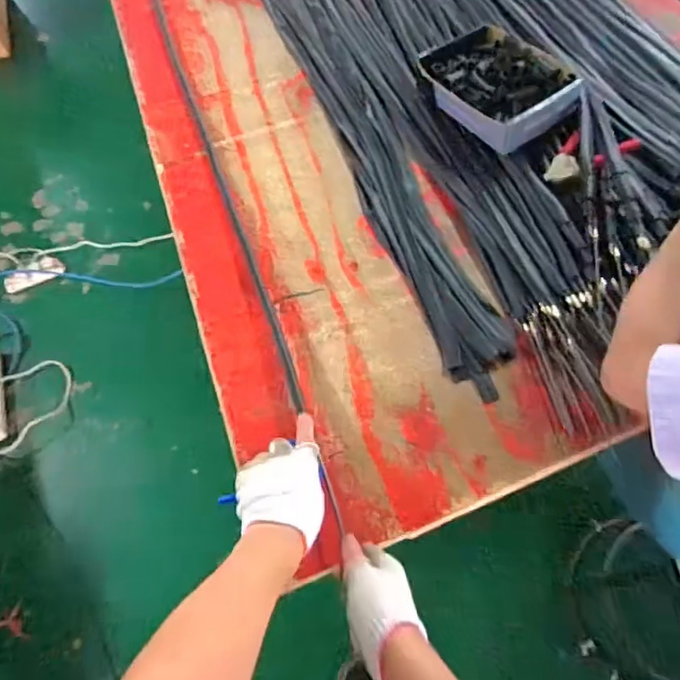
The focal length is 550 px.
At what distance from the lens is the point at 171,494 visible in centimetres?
144.8

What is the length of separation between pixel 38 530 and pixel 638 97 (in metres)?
1.677

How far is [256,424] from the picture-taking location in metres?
0.781

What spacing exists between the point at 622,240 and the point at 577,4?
759 millimetres

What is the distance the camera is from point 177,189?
3.215ft

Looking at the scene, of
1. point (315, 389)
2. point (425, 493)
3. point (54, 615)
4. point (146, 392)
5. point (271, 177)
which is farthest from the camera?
point (146, 392)

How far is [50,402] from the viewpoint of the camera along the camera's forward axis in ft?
5.284

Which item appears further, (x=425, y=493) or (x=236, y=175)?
(x=236, y=175)

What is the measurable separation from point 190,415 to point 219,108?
0.811 m

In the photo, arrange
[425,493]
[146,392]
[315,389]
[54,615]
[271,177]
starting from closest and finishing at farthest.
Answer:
[425,493], [315,389], [271,177], [54,615], [146,392]

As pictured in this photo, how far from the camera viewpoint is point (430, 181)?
3.084ft

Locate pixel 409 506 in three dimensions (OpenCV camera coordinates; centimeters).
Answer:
(8.9, 20.6, 72.3)

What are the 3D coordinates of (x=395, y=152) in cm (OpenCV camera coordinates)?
(10.2, -34.5, 97.8)

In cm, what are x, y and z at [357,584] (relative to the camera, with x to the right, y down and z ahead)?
(2.0, 25.2, 61.1)

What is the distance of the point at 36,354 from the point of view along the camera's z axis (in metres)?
1.673

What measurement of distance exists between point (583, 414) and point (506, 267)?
0.241 m

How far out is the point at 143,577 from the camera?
4.564 ft

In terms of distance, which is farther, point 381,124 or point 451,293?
point 381,124

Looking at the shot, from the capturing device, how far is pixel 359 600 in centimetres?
60.3

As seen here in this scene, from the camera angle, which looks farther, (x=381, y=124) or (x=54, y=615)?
(x=54, y=615)

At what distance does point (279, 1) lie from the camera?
4.029 ft

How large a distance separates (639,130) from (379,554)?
0.814 m

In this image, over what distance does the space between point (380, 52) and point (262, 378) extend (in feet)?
2.472
